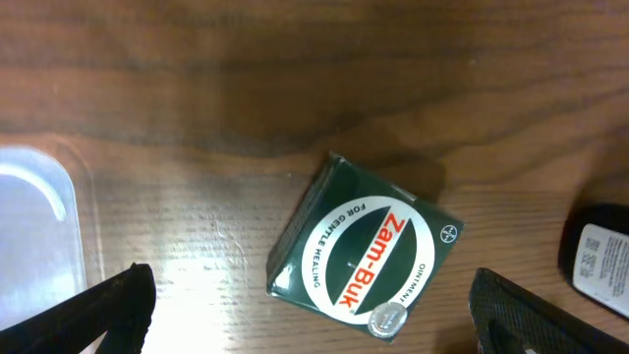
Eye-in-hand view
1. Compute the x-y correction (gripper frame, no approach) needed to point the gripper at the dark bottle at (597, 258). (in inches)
5.4 to the right / 1.1 down
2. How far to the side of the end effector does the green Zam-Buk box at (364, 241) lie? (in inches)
0.8 to the right
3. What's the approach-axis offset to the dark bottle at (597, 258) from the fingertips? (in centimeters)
5.2
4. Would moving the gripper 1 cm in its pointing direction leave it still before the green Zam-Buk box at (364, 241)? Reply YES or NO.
YES.
